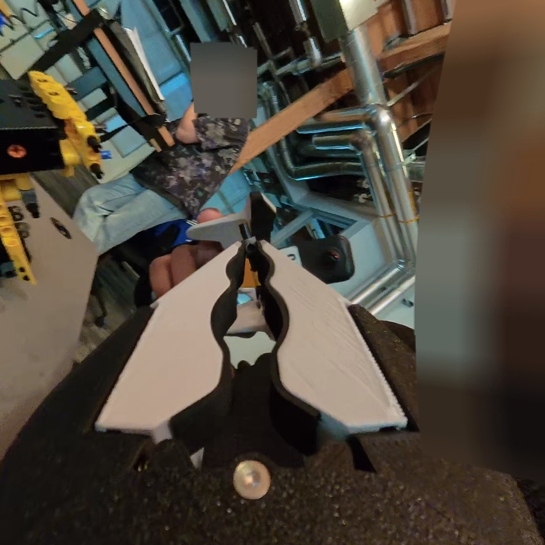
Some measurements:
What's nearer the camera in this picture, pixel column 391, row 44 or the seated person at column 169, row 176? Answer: seated person at column 169, row 176
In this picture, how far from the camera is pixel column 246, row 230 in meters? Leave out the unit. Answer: 0.20
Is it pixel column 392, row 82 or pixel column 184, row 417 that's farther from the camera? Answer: pixel column 392, row 82
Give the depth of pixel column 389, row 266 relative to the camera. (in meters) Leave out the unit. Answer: 3.38
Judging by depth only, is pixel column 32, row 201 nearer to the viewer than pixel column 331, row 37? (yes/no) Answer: yes
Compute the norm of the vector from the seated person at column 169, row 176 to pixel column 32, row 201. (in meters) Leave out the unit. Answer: 1.64
